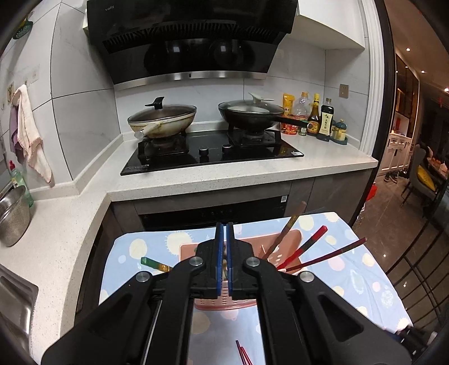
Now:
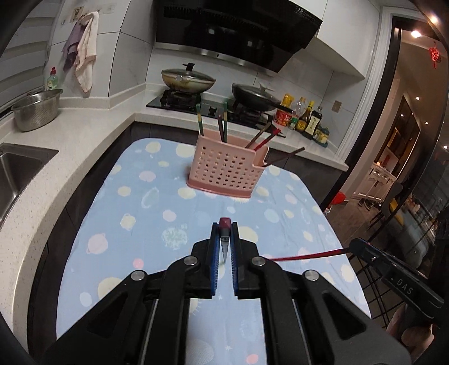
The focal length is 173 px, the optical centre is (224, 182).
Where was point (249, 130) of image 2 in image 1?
[258, 168]
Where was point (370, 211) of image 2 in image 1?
[398, 183]
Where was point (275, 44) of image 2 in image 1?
[253, 39]
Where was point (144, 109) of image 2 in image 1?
[119, 179]
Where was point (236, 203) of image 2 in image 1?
hidden
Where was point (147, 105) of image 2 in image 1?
[122, 173]
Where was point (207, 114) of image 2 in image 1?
[199, 159]
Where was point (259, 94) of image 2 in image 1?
[255, 109]
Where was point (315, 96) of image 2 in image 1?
[315, 85]
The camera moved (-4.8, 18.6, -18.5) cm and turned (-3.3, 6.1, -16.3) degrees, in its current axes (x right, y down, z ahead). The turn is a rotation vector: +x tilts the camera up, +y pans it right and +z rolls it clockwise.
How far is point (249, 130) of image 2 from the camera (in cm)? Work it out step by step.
In image 1: (258, 168)
Lens distortion: small
Without the rotation = (258, 168) rotated by (3.3, -6.1, 16.3) degrees = (243, 166)
Disparity in y = 166 - 130 = 36 px
Pixels from centre = 166 - 182 = -16 px
Depth = (focal length · move down - pixels from centre · move ahead) / disparity = (173 · 18.6 - (-16) · (-18.5)) / 36 = (3217.8 - 296) / 36 = 2921.8 / 36 = 81.2 cm
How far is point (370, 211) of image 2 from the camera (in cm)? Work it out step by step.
In image 1: (398, 183)
Lens distortion: too large to triangulate
Estimated depth ≈ 254.0 cm
